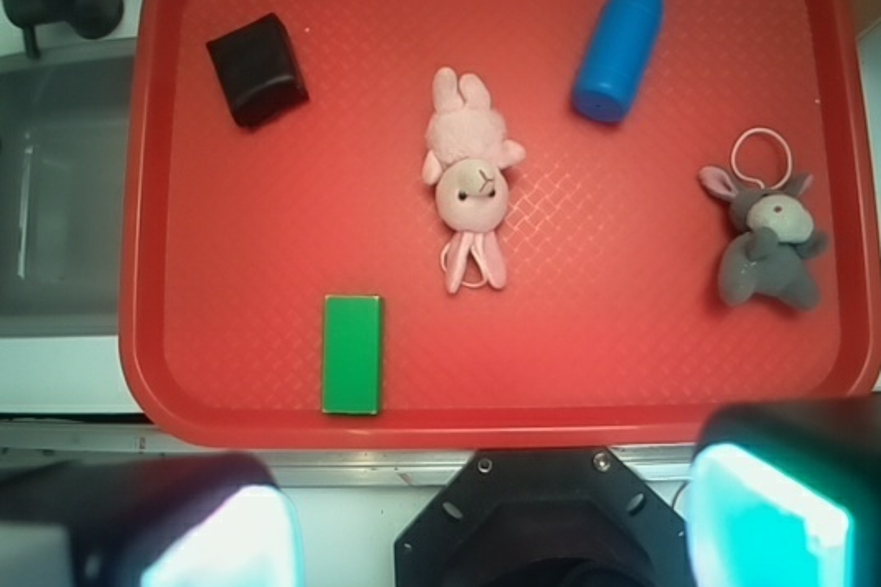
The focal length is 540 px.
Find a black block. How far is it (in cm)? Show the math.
Position in the image: (257, 68)
Edge pixels: (220, 86), (294, 59)
Size in the image = √((294 - 220)² + (86 - 59)²) = 79 px
True size ≈ 4.4 cm
Distance from the camera = focal length × true size / size in the image = 540 × 4.4 / 79 = 30.1 cm
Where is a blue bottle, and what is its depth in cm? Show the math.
Position in the image: (622, 33)
Edge pixels: (601, 18), (656, 38)
Size in the image = √((656 - 601)² + (38 - 18)²) = 59 px
True size ≈ 3.3 cm
Distance from the camera = focal length × true size / size in the image = 540 × 3.3 / 59 = 30.2 cm
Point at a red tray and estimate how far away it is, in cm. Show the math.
Position in the image: (163, 189)
Edge pixels: (127, 180), (870, 175)
Size in the image = √((870 - 127)² + (180 - 175)²) = 743 px
True size ≈ 40.7 cm
Distance from the camera = focal length × true size / size in the image = 540 × 40.7 / 743 = 29.6 cm
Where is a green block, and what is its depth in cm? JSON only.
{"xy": [354, 354], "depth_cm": 28.2}
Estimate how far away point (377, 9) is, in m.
0.308
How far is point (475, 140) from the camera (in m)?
0.285
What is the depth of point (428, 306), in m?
0.294
